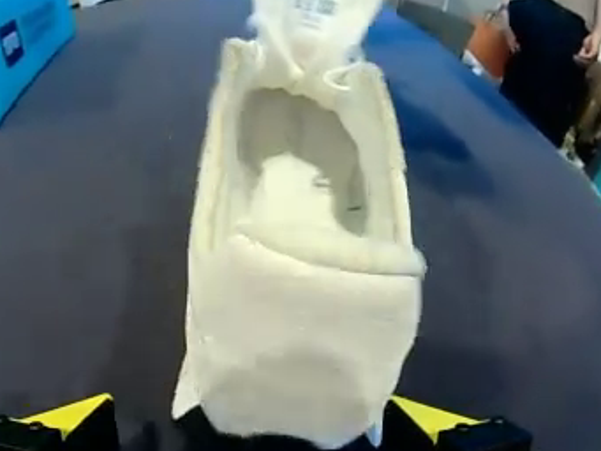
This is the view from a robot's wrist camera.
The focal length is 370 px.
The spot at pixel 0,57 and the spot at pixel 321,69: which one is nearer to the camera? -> The spot at pixel 321,69.
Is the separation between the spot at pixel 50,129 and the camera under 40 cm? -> Yes.
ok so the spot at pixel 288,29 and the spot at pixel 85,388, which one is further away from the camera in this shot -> The spot at pixel 288,29.
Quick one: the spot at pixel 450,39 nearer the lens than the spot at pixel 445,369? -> No.
